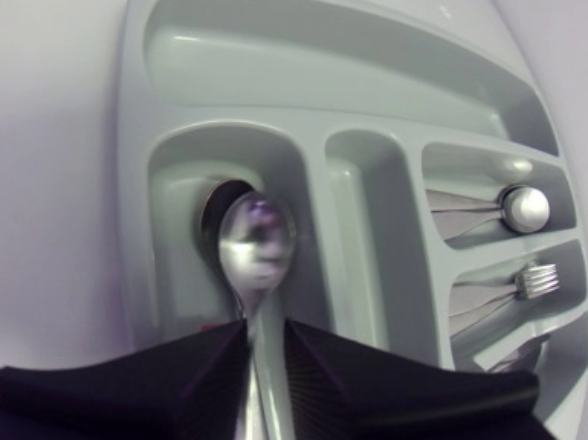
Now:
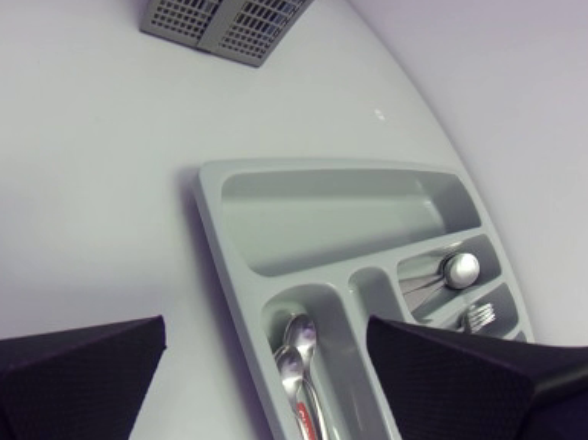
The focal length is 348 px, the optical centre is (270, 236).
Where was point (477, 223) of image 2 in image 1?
[553, 151]
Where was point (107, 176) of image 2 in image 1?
[46, 8]
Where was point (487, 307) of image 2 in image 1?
[551, 269]
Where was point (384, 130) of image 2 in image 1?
[448, 27]
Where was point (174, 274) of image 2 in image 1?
[81, 107]
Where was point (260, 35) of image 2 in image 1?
out of view
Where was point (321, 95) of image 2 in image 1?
out of view
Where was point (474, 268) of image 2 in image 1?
[543, 210]
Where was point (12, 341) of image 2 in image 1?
on the gripper
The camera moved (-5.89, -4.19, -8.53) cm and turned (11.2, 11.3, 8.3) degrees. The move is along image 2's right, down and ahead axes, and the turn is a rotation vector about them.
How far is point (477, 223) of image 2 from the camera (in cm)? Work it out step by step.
Match in image 1: (553, 151)
Lens distortion: too large to triangulate
Depth by eye ≈ 37.9 cm
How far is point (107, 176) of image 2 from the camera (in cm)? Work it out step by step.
Match in image 1: (46, 8)
Lens distortion: too large to triangulate
Depth by eye ≈ 20.9 cm
